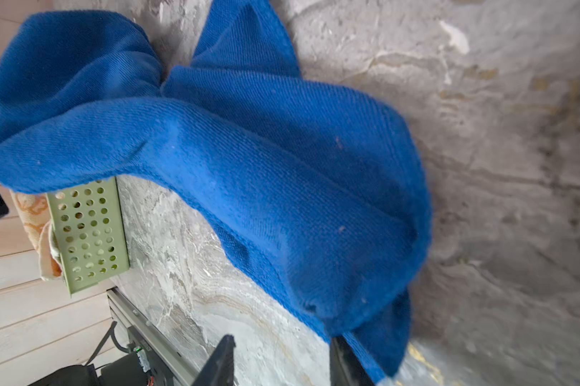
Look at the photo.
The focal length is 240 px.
**Question:** You're looking through the wrist camera. How would you move to aim straight at the blue towel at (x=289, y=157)?
1) right by 0.2 inches / down by 2.5 inches 2) right by 0.2 inches / up by 2.5 inches
**Answer:** 2

**Question:** How much lateral travel brings the tool tip in line with the pale green perforated plastic basket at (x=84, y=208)?
1) left by 11.1 inches 2) right by 11.1 inches
**Answer:** 1

**Question:** What distance along the pointing axis separates the jaws from the pale green perforated plastic basket?
1) 6.0 inches 2) 10.0 inches 3) 3.6 inches 4) 16.8 inches
**Answer:** 2

**Question:** Still short of the blue towel after the jaws advance 2 inches straight ahead?
1) Yes 2) No
**Answer:** 2

